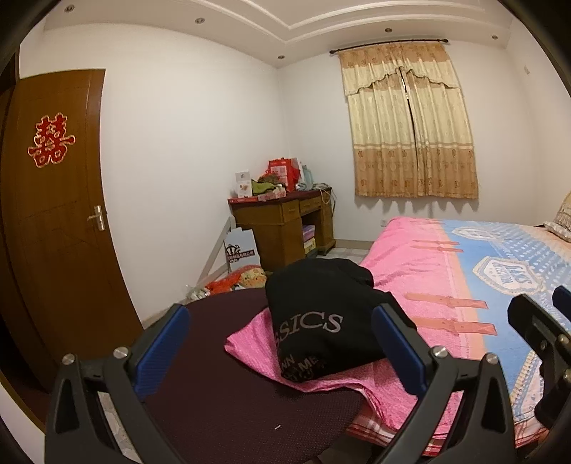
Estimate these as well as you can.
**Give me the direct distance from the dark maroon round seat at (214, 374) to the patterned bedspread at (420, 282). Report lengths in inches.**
24 in.

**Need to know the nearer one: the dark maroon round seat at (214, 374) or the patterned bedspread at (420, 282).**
The dark maroon round seat.

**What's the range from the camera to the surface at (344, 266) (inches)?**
18 in.

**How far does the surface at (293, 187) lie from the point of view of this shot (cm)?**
230 cm.

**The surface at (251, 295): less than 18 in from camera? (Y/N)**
N.

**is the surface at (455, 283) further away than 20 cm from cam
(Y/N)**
Y.

